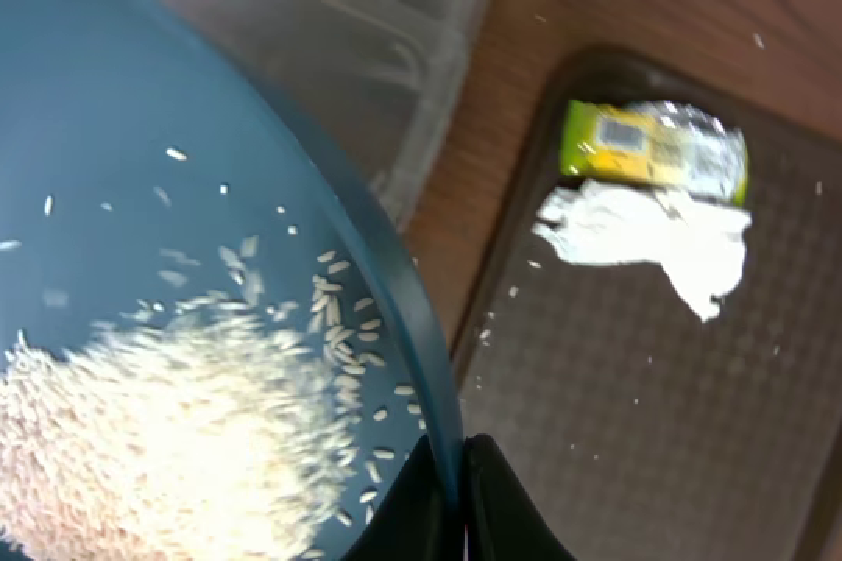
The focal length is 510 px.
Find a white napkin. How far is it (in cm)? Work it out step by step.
Location: (613, 225)
Edge pixels: (553, 192), (741, 273)
Span in the image = √((741 − 553)² + (273 − 192)²) = 205 px
True span ≈ 13.3 cm
Distance = focal length × true span ÷ span in the image = 510 × 13.3 ÷ 205 = 33.1 cm
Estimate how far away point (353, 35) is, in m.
0.31
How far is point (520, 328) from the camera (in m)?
0.33
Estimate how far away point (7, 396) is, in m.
0.14
